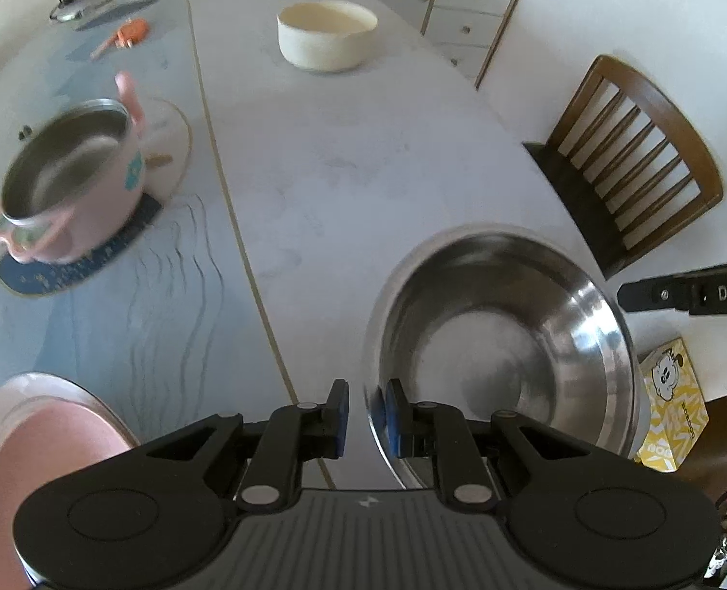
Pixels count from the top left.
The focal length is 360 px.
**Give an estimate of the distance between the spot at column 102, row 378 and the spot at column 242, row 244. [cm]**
14.1 centimeters

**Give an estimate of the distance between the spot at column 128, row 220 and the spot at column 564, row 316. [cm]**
32.6 centimeters

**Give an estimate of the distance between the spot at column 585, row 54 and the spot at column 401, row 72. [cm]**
77.2 centimeters

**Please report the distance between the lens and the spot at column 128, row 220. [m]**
0.246 meters

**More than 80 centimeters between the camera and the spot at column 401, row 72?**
No

